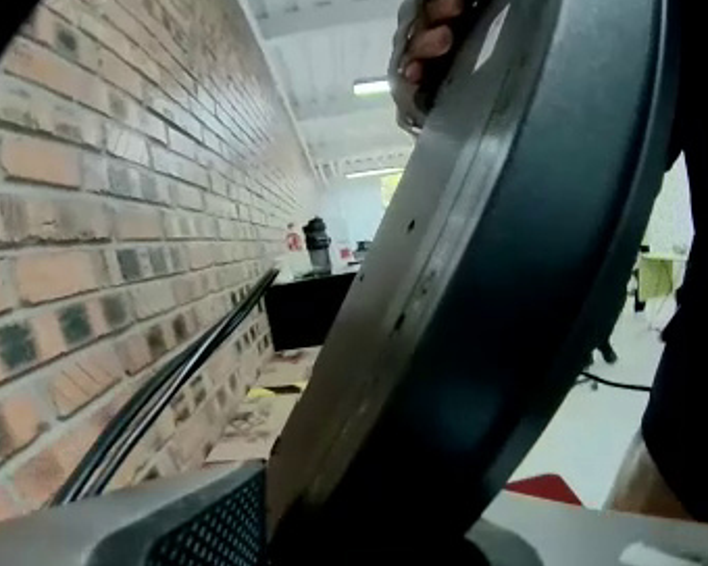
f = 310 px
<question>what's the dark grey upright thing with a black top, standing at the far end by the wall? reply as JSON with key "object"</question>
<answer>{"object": "drink bottle"}</answer>
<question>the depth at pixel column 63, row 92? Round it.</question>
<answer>It's 26 centimetres away.</answer>
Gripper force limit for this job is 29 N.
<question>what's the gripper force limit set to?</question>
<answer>The gripper force limit is 29 N.</answer>
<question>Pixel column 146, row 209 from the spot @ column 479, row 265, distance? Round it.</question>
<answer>Around 53 centimetres, point to point.</answer>
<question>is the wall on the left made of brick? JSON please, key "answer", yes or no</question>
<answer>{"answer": "yes"}</answer>
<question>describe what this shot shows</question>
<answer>A hand holds a large, dark, curved-edged object tilted close to the camera, in a bright room with a wall and cables on the left and ceiling lights above.</answer>
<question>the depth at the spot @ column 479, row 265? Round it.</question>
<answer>I'd estimate 6 centimetres.</answer>
